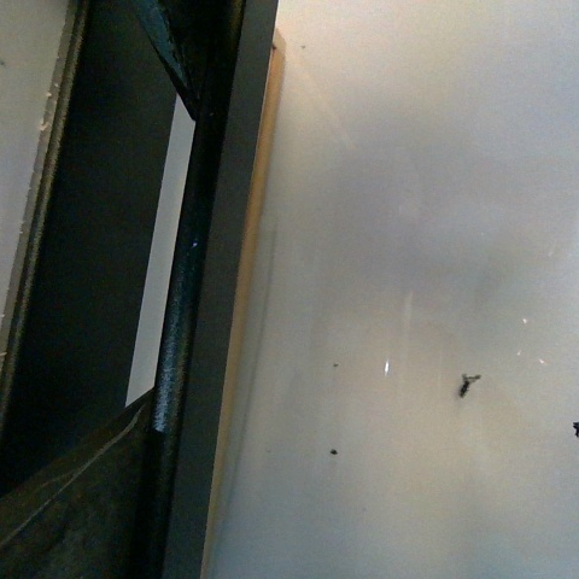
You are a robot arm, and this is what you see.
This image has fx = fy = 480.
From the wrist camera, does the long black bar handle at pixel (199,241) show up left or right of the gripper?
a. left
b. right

a.

